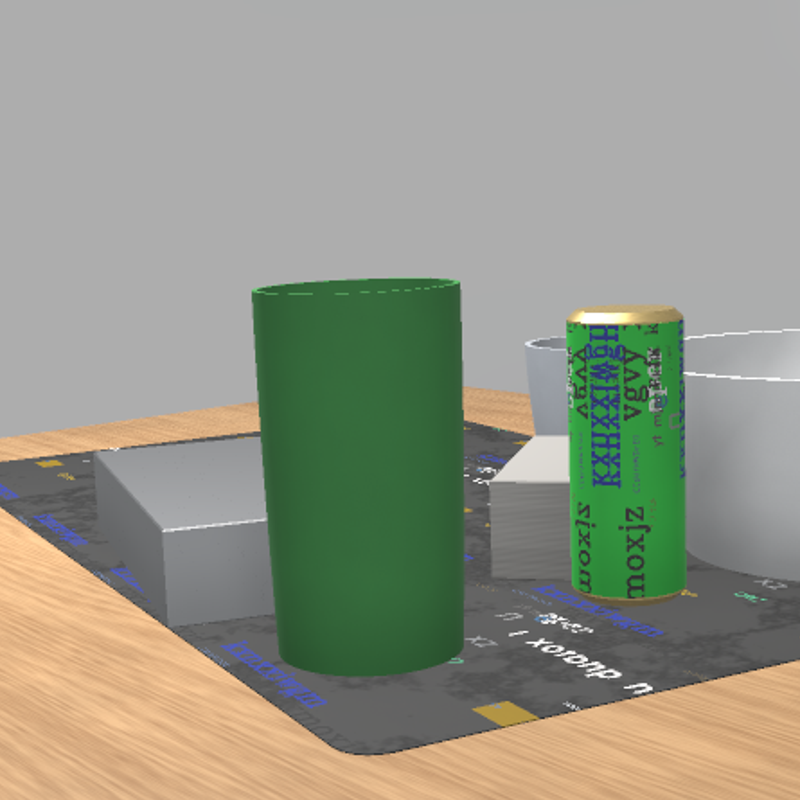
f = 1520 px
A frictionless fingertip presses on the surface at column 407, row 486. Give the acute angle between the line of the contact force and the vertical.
89°

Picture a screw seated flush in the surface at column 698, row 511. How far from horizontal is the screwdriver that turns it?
23°

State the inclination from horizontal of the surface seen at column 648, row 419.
90°

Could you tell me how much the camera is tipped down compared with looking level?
8°

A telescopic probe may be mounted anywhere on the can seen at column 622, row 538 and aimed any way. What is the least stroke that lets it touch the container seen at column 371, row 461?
6.9 centimetres

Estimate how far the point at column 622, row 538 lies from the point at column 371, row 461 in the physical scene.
15.0 centimetres

